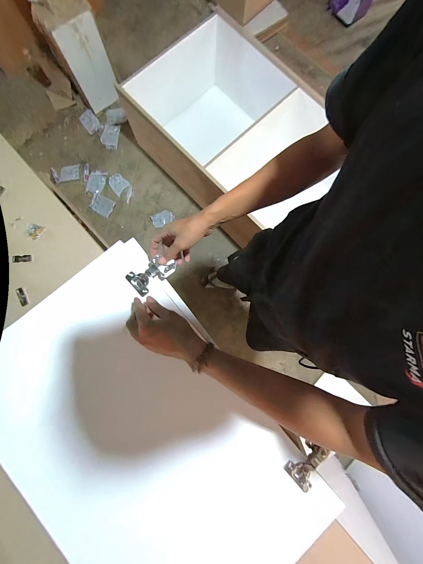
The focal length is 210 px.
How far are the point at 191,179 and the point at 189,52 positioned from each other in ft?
2.533

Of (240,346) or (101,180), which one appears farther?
(101,180)

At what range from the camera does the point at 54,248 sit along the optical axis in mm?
526

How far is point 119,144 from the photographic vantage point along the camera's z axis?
167.9cm

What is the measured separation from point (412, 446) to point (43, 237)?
0.736 m

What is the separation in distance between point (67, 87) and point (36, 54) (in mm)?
250

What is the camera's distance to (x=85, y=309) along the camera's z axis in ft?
1.535

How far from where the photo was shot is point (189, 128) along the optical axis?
5.699 ft

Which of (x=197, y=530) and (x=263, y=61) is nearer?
(x=197, y=530)

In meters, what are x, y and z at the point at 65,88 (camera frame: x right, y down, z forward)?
(-1.258, -1.661, 1.832)

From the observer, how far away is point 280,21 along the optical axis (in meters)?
1.755

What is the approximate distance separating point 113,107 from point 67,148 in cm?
51.9

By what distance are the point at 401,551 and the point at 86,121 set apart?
3291 millimetres

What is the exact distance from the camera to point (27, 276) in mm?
517

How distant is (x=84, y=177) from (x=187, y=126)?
2.961 ft

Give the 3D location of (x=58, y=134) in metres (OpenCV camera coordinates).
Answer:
(-1.217, -1.166, 1.690)

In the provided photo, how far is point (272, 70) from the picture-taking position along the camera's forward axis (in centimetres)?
145.4

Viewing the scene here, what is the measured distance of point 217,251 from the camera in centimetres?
148.1

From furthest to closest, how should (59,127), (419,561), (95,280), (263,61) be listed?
1. (59,127)
2. (263,61)
3. (419,561)
4. (95,280)

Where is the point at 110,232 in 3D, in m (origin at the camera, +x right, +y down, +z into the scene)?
(-0.718, -0.352, 1.517)

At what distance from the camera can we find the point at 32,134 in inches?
63.82

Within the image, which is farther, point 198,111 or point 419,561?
point 198,111

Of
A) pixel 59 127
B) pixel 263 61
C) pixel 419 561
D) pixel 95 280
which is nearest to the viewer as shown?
pixel 95 280
